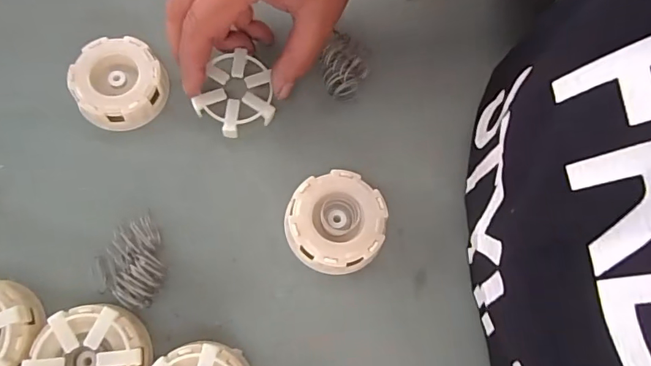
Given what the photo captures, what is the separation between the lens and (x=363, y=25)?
35.5 cm

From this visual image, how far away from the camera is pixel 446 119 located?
33.1 cm

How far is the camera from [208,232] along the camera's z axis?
0.948 ft

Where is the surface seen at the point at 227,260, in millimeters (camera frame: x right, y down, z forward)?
(-62, 48, 280)

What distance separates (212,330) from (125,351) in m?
0.051

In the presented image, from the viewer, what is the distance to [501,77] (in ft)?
1.013

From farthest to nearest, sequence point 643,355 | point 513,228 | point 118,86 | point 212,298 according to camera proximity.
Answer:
point 118,86
point 212,298
point 513,228
point 643,355

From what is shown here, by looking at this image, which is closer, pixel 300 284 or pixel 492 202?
pixel 492 202

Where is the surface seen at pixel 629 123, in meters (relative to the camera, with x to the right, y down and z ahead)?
(0.113, -0.022, 0.183)

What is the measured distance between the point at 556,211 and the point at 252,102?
0.193 m

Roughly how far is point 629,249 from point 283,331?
0.596 feet

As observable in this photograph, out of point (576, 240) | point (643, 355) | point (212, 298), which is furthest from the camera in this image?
point (212, 298)

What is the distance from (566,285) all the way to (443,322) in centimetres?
10.7

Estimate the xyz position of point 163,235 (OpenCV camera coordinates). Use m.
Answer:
(-0.104, 0.033, 0.284)

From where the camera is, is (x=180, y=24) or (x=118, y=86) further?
(x=118, y=86)

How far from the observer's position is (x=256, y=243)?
0.287m

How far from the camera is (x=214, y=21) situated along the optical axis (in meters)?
0.267

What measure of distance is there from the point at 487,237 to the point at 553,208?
4.3cm

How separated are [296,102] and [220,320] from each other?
15.5 centimetres

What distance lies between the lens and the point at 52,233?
0.917 feet

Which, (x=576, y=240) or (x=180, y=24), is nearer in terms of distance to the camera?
(x=576, y=240)

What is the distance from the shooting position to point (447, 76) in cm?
34.8

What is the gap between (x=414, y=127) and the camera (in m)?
0.328
